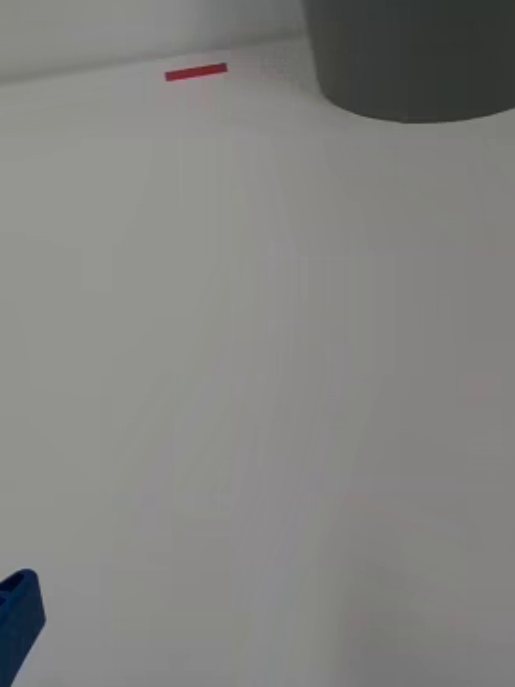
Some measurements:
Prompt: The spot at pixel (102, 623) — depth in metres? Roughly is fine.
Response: It's roughly 0.21 m from the lens.

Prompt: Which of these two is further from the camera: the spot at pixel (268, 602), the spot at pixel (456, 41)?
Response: The spot at pixel (456, 41) sits farther back.

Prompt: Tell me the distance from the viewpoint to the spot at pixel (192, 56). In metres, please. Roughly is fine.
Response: That's 0.57 m.

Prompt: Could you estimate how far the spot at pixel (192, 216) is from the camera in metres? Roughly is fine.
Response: Looks like 0.39 m.

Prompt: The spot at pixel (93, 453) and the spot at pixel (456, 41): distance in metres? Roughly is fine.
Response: My estimate is 0.30 m.

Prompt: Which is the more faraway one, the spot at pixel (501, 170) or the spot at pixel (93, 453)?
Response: The spot at pixel (501, 170) is more distant.

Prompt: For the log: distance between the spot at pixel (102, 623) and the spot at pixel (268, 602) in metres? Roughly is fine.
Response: My estimate is 0.05 m.

